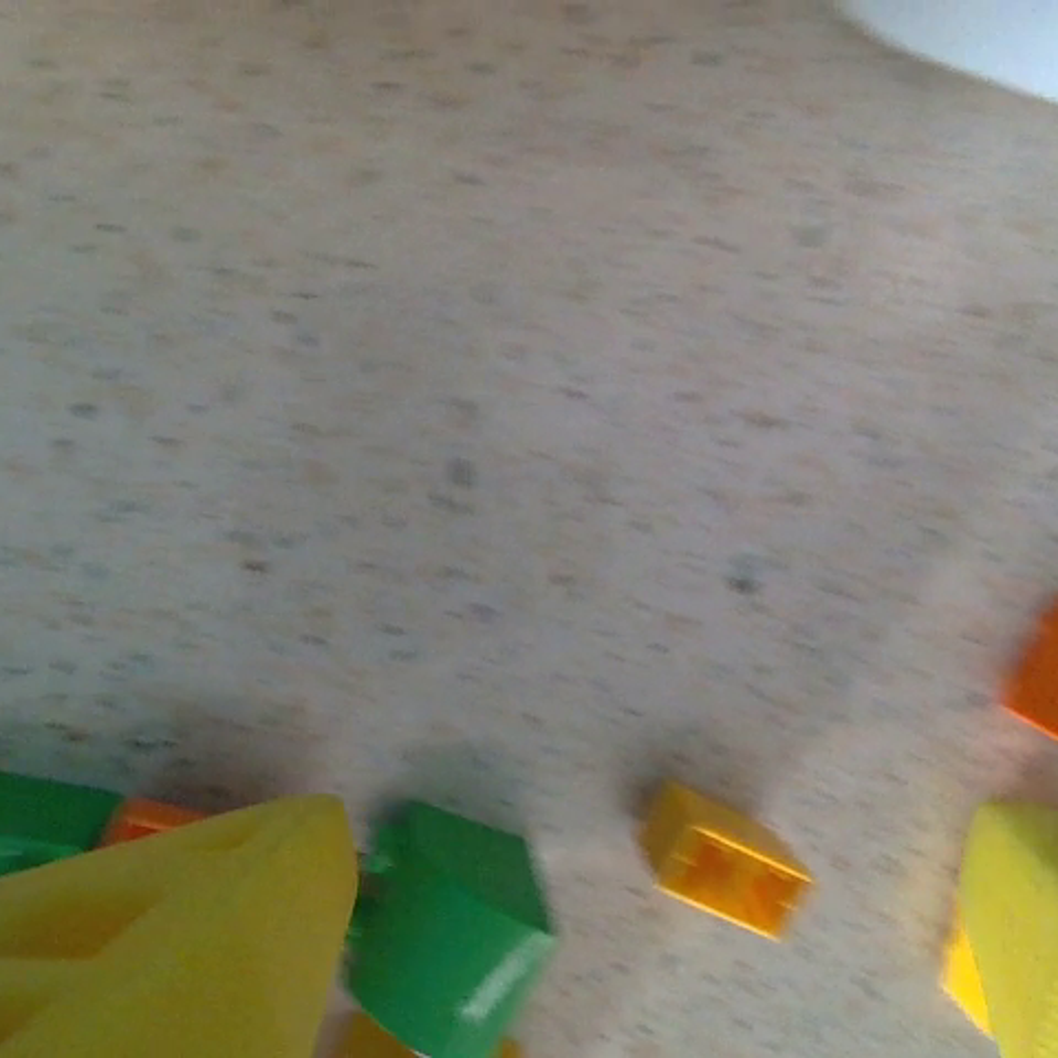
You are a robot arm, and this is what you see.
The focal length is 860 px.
1. If one sentence says the green brick near column 5, row 825 is not left of centre and another says the green brick near column 5, row 825 is not right of centre, which sentence is correct, the first or the second?
The second.
2. If the yellow lego near column 715, row 858 swapped spots with whatever lies at the centre of the frame, would the centre item head right or left?
Right.
3. If the yellow lego near column 715, row 858 tows the green brick near column 5, row 825 behind it, which way is the pair heading in the image, right or left?
Right.
